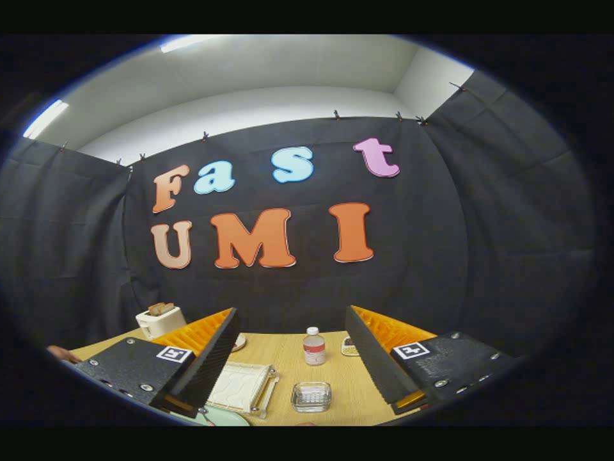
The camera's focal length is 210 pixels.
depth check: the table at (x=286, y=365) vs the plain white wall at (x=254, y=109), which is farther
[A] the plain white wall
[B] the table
A
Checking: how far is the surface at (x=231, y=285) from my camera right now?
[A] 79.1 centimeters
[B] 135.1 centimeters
A
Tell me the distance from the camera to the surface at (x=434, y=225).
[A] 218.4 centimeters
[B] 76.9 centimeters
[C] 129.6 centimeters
B
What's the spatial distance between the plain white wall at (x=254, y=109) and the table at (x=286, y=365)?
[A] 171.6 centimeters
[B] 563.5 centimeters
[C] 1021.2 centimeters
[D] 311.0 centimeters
A
